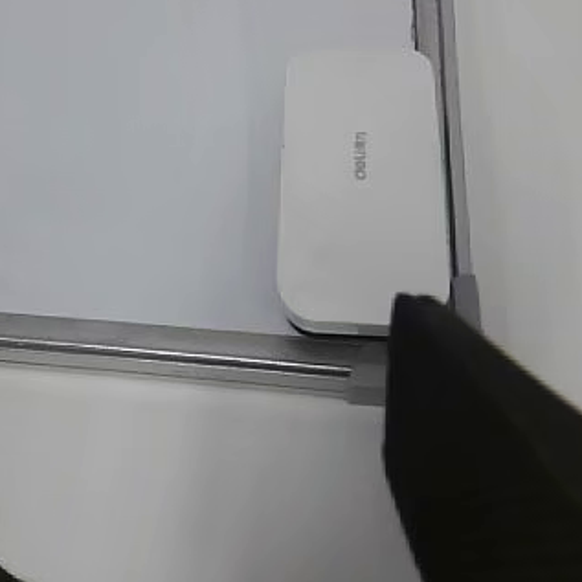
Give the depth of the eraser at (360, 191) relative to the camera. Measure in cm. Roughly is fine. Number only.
35
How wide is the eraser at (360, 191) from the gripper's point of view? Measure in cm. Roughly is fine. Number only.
6
